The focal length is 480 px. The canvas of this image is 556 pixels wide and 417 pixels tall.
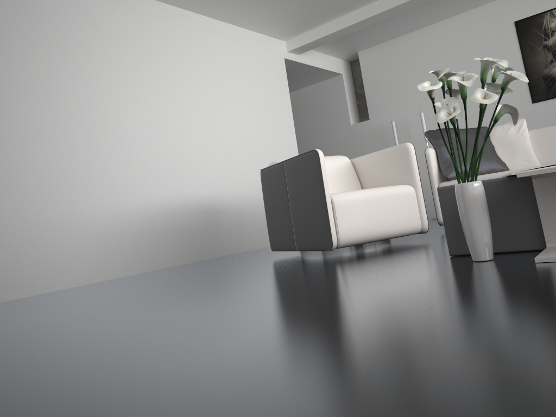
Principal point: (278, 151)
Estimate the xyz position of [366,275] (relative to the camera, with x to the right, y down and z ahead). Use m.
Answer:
(0.36, 0.51, 1.95)

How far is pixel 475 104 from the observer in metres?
5.91

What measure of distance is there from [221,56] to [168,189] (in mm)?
1673

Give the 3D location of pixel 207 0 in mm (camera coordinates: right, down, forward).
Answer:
(-697, -1496, 4741)

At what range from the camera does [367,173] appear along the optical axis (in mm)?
3571

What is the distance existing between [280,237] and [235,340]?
87.1 inches

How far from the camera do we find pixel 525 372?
710mm

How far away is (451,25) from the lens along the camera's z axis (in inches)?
241

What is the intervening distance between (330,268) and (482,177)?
1734 mm

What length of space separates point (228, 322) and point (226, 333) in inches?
5.5

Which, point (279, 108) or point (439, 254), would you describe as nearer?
point (439, 254)

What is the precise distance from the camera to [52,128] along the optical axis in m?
3.56

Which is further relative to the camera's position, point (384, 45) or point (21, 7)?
point (384, 45)

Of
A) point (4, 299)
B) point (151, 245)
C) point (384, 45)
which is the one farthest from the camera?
point (384, 45)

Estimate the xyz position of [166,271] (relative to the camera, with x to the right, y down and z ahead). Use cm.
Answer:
(-86, 93, 367)

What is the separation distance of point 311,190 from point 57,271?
192cm

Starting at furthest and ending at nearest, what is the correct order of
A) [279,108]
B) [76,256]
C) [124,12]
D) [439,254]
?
[279,108], [124,12], [76,256], [439,254]

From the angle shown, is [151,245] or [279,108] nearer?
[151,245]

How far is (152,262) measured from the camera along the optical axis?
3.99 meters

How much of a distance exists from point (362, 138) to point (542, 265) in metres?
5.36

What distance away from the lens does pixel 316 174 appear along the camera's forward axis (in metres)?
2.87

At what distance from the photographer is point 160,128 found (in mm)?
4331

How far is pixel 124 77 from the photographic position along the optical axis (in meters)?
4.14
